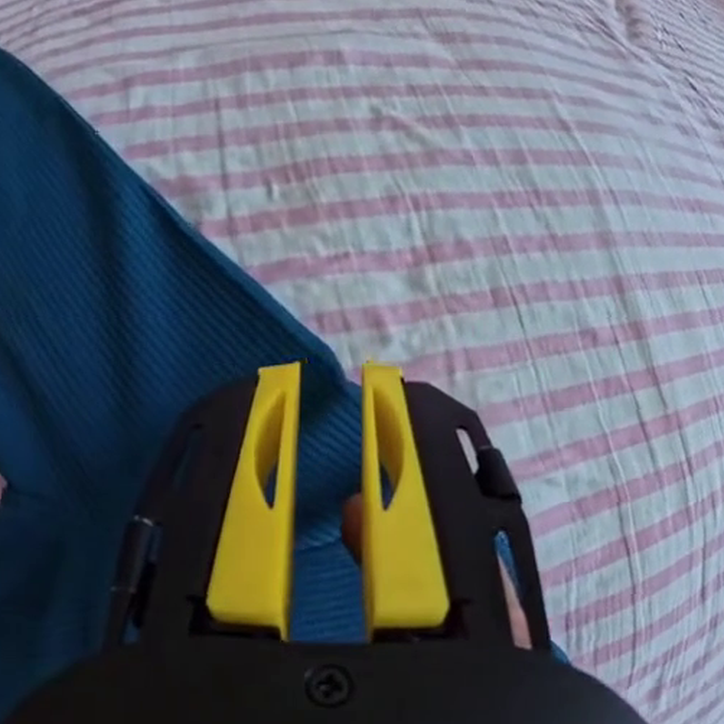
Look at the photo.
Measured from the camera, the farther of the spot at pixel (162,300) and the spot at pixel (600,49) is the spot at pixel (600,49).
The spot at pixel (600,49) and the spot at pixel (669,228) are 21.9 centimeters apart.
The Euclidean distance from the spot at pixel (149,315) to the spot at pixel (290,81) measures 18.1 centimeters.
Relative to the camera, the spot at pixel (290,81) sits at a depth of 22.9 centimeters.
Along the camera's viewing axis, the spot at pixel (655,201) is 26.3 centimeters out.
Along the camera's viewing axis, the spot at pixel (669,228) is 26.0 centimeters out.
